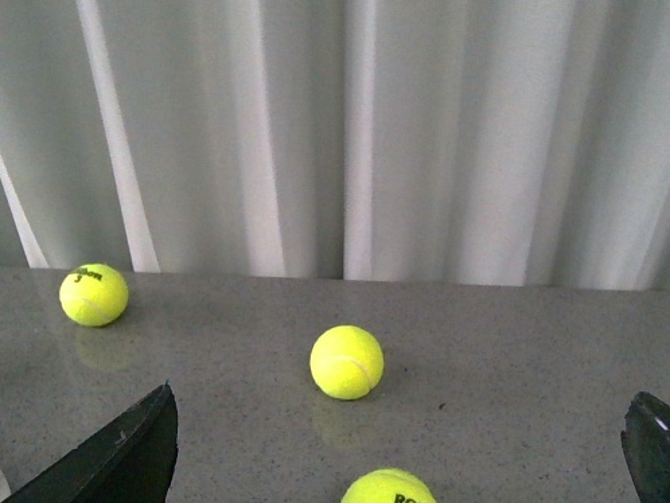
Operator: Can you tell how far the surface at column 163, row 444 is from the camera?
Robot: Relative to the camera, the surface at column 163, row 444 sits at a depth of 3.6 inches.
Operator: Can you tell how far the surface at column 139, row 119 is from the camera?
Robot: Relative to the camera, the surface at column 139, row 119 sits at a depth of 24.4 inches.
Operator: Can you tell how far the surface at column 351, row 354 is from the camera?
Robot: Relative to the camera, the surface at column 351, row 354 sits at a depth of 18.4 inches.
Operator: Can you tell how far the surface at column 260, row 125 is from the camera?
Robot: Relative to the camera, the surface at column 260, row 125 sits at a depth of 23.8 inches.
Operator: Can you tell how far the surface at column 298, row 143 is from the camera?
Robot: Relative to the camera, the surface at column 298, row 143 sits at a depth of 24.6 inches.
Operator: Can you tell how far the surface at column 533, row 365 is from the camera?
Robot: Relative to the camera, the surface at column 533, row 365 sits at a depth of 21.5 inches.
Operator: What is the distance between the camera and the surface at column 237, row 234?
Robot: Seen from the camera, the surface at column 237, row 234 lies at a depth of 28.2 inches.
